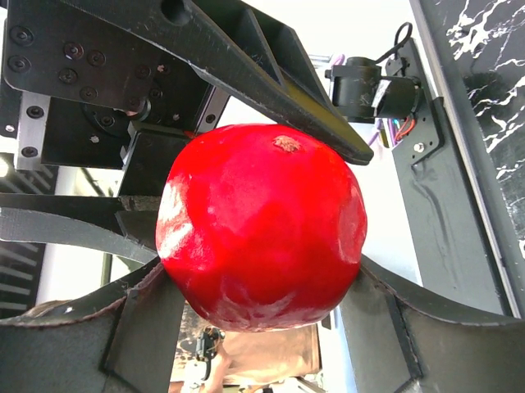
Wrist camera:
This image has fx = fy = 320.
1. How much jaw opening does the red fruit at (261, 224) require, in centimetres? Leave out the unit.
6.5
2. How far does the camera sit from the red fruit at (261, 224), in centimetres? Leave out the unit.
8.4
